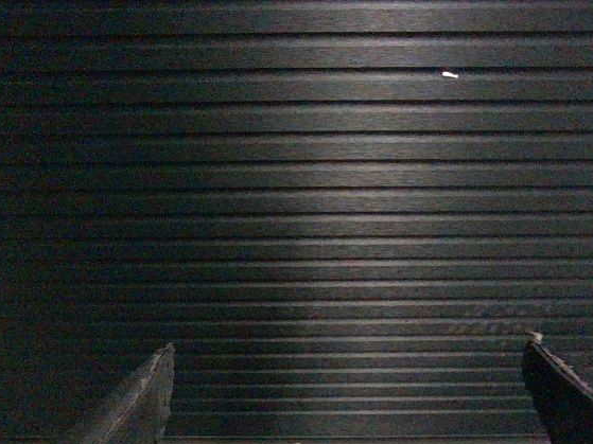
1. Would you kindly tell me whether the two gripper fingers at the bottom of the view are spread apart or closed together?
The two gripper fingers are spread apart.
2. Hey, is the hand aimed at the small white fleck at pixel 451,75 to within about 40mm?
No
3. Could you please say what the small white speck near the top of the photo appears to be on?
It appears to be on the dark ridged surface.
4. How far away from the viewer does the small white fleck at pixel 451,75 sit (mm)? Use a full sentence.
The small white fleck at pixel 451,75 appears at a camera distance of 302mm.
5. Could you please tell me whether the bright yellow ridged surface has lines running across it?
It does, but the surface is dark, not yellow.
